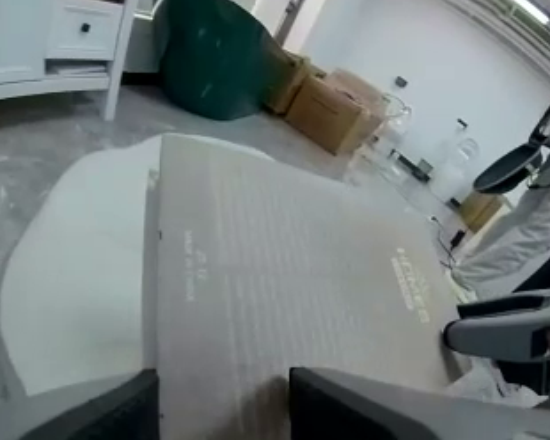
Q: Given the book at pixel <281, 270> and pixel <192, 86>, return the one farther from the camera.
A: pixel <192, 86>
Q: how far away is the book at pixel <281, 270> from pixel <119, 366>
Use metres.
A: approx. 0.244m
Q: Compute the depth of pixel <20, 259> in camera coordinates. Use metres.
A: approx. 0.240m
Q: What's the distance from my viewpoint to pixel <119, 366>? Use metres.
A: approx. 0.237m
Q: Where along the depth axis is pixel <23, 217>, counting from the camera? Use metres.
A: approx. 0.516m
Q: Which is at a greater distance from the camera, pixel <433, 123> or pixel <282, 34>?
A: pixel <433, 123>
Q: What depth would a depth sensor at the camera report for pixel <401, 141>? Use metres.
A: approx. 3.991m
